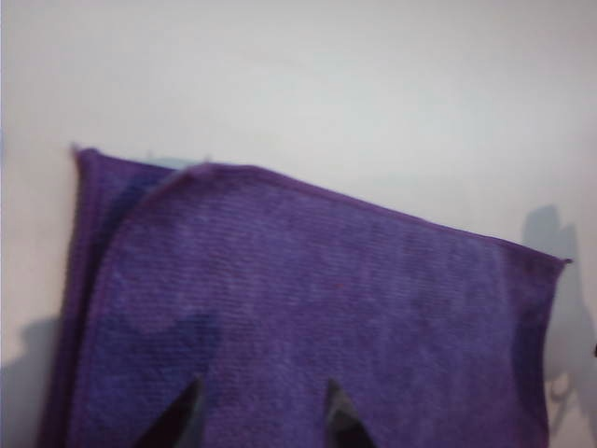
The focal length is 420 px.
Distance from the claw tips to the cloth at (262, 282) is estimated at 6.8 cm.
